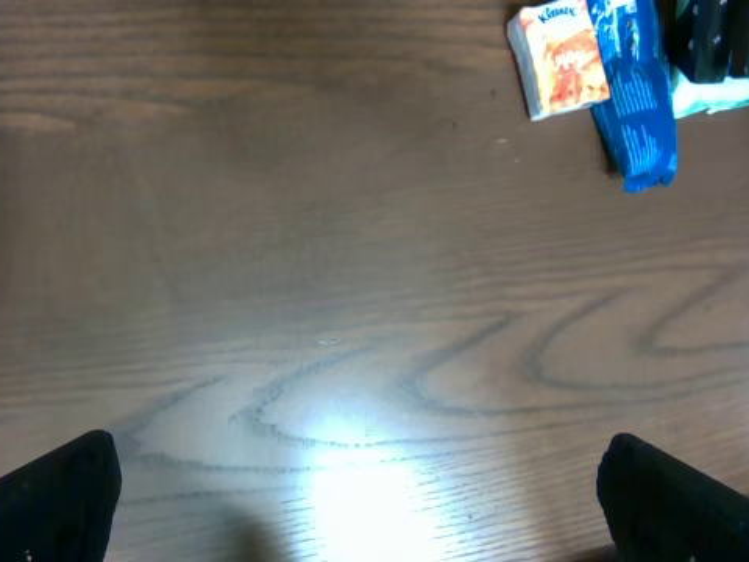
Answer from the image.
The sideways and vertical offset from the gripper's axis to the blue packet is 19.6 centimeters to the right and 2.1 centimeters up.
The approach depth from the fingertips to the blue packet is about 29.8 centimeters.
